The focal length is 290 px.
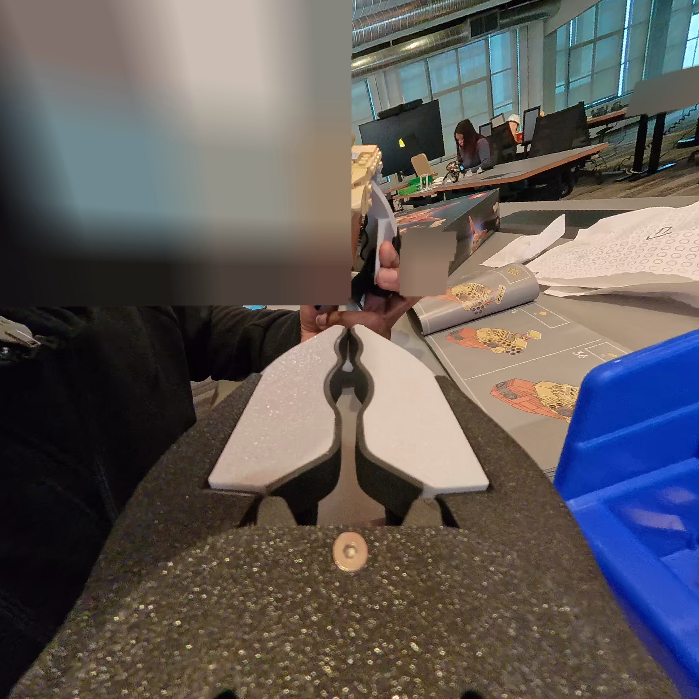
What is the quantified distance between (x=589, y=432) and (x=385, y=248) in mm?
175

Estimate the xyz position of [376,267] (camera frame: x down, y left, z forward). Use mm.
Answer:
(-64, -22, 231)

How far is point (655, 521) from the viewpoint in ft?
0.37

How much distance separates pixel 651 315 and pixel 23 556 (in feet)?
1.47

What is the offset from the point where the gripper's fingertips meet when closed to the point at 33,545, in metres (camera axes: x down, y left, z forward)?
(0.108, 0.158, 0.003)

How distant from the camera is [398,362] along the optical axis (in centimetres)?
10.2

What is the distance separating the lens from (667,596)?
8.0cm

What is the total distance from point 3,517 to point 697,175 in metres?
5.12

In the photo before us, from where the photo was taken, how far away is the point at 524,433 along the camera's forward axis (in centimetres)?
19.0

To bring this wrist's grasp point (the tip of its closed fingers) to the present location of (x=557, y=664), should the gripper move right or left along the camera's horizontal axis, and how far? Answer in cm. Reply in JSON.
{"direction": "right", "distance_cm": 2.8}

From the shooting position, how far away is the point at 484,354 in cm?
26.9

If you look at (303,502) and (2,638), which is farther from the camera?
(2,638)

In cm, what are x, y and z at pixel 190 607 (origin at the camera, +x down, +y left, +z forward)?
(3.8, 2.3, 4.3)

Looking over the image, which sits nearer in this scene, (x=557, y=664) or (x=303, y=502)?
(x=557, y=664)

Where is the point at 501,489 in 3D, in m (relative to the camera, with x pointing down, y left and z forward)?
(0.030, -0.033, 0.064)

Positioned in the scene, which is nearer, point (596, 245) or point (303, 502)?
point (303, 502)

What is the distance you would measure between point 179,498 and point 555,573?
0.236ft

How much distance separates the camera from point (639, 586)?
83mm

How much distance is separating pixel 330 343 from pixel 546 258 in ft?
1.27

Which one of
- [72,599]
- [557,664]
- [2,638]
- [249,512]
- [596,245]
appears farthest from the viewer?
[596,245]

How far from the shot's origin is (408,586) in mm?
46

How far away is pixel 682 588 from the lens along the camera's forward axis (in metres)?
0.08

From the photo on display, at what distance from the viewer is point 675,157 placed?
379.2cm

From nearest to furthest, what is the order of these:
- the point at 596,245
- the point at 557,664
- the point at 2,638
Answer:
1. the point at 557,664
2. the point at 2,638
3. the point at 596,245

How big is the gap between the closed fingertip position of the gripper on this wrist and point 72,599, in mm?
190

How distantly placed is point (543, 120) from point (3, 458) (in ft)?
12.92

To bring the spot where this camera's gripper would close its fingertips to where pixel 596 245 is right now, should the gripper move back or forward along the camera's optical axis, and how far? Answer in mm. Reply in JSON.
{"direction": "forward", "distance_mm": 196}
